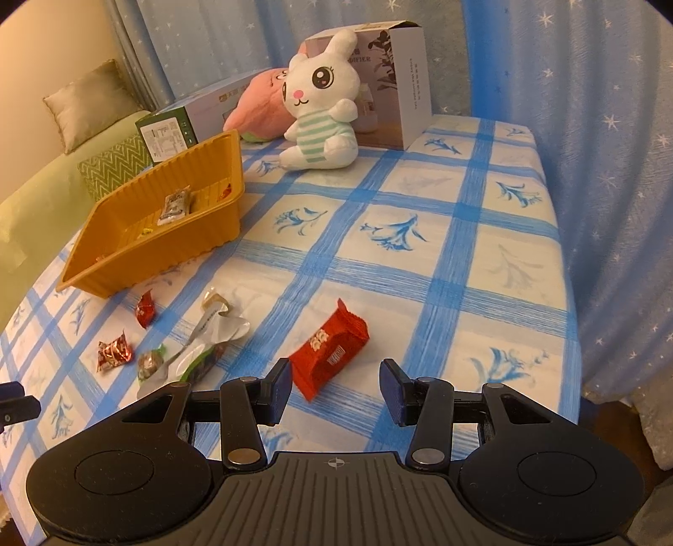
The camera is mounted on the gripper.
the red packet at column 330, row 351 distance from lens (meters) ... 0.199
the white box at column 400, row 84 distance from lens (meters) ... 0.345
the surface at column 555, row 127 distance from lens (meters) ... 0.395
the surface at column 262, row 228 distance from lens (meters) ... 0.345
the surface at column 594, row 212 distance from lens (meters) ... 0.432
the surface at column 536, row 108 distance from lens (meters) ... 0.404
